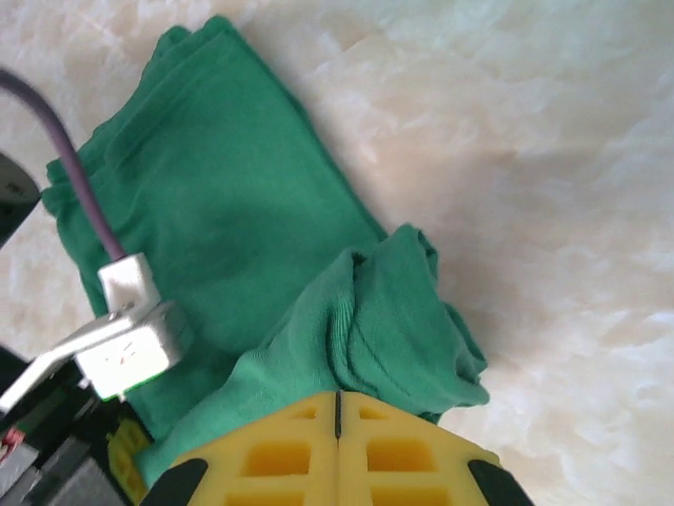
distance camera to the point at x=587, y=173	22.4 cm.
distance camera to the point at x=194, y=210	32.2 cm.
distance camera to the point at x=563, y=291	22.2 cm.
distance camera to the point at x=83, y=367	18.4 cm.
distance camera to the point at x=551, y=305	22.4 cm.
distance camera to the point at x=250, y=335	29.0 cm.
